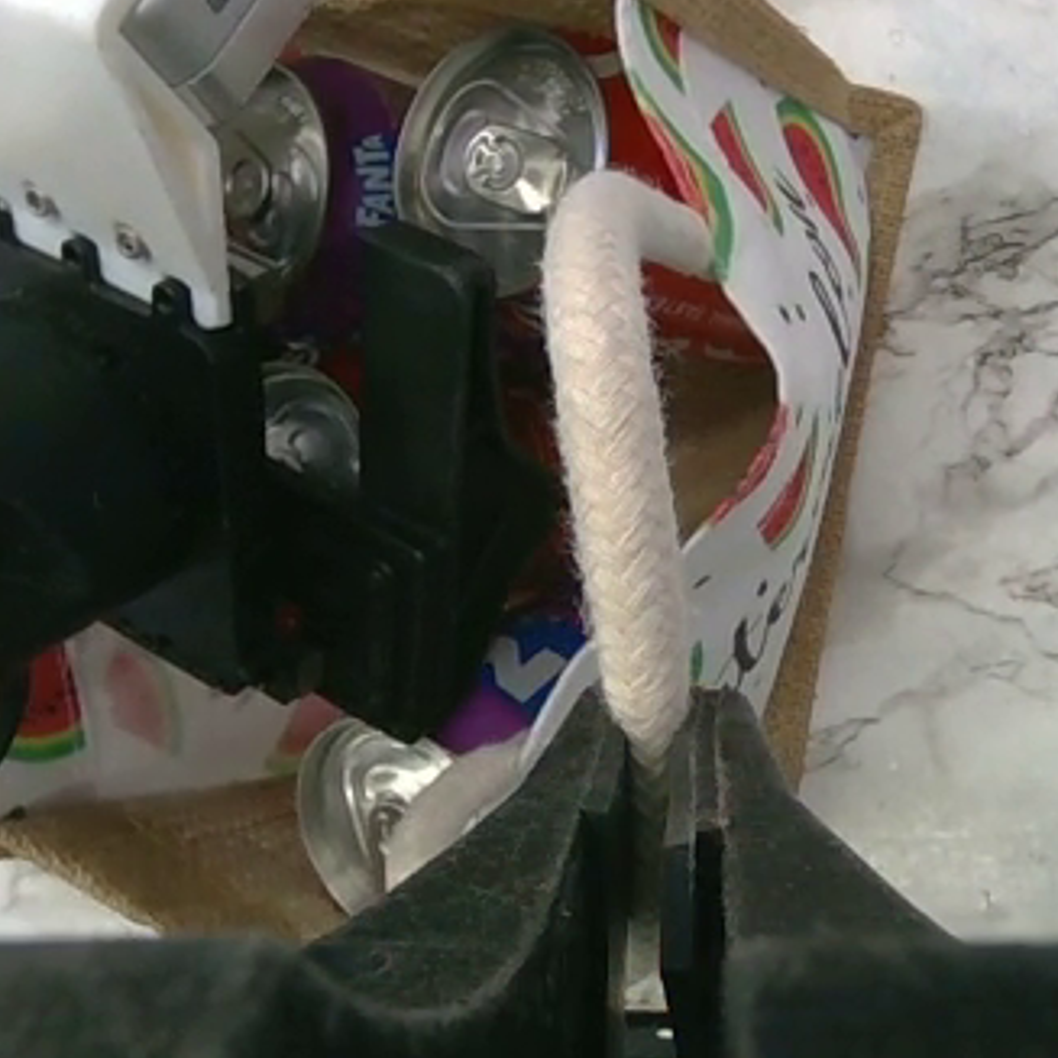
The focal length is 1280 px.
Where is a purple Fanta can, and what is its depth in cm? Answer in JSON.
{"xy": [360, 105], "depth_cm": 27.2}
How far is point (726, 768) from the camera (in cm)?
11.5
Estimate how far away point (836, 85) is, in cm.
29.4
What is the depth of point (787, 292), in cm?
21.6
